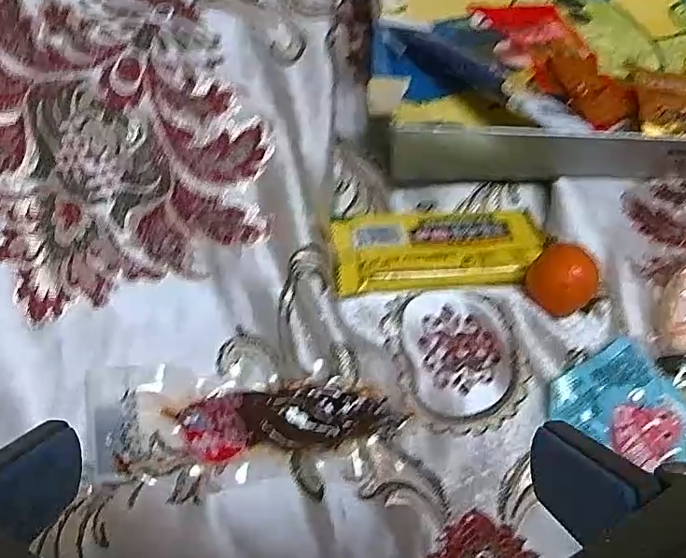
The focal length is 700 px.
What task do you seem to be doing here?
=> You seem to be picking up or sorting snacks and small items on a patterned cloth, perhaps moving them into or out of the box.
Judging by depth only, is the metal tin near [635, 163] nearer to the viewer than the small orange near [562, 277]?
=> No
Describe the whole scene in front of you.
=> Several small items, including a yellow packet, a small round orange item, a clear packet with dark contents and a light blue packet with a pink heart, lie on a white cloth with a dark red and grey floral pattern. At the upper right is an open container holding colourful wrapped items. Your two dark gripper fingers show at the lower left and lower right.
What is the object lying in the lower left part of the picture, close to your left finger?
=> It is a clear plastic packet with something dark brown and a red patch showing.
